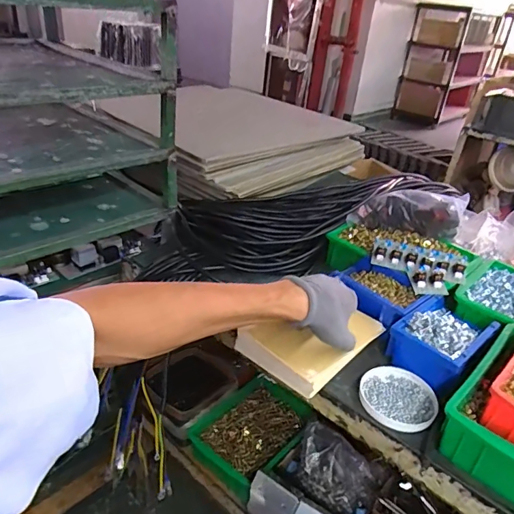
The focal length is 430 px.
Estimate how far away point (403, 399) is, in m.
0.578
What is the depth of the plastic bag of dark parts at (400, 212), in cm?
83.6
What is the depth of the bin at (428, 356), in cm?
63.6
